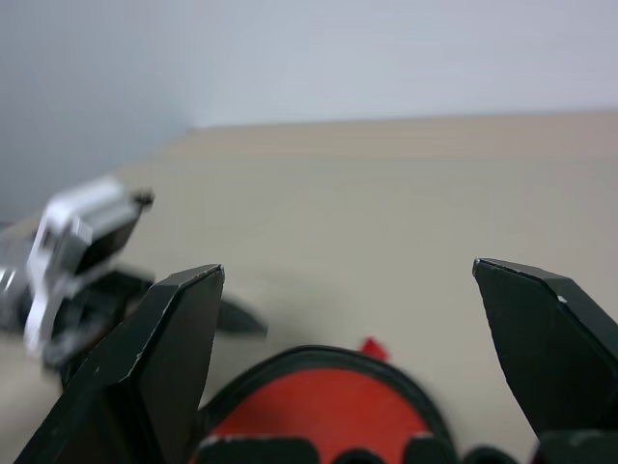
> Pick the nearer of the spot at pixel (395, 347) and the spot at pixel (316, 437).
The spot at pixel (316, 437)
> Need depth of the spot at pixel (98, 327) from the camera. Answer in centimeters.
20.7 centimetres
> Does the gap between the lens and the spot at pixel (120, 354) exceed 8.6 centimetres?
No
